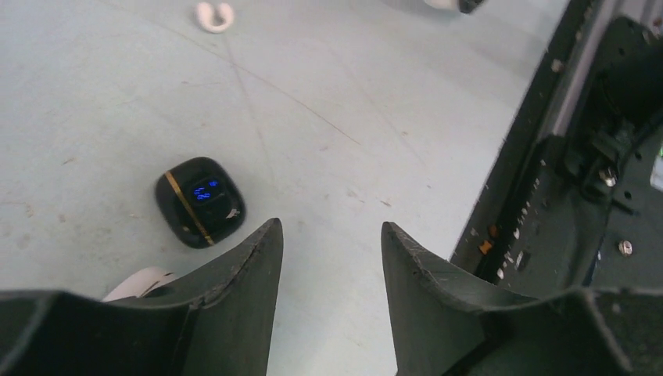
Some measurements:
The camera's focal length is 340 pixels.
What distance is the point at (345, 130) from the camera at? [mm]
Answer: 249
What distance is the closed black case at (199, 202) from the camera at? [mm]
Answer: 194
What distance is the point at (28, 258) from the camera at? [mm]
Answer: 191
What distance is the black base rail at (547, 197) from the camera at? [mm]
Answer: 255
What distance is the white earbud at (214, 16) from the camera at? [mm]
Answer: 257
What distance is the point at (361, 63) from the camera at? [mm]
Answer: 271
Quick one: depth of the point at (29, 341)? [mm]
Answer: 33
what's the real distance the white earbud at (214, 16) to the black base rail at (547, 197)
[mm]
Answer: 291
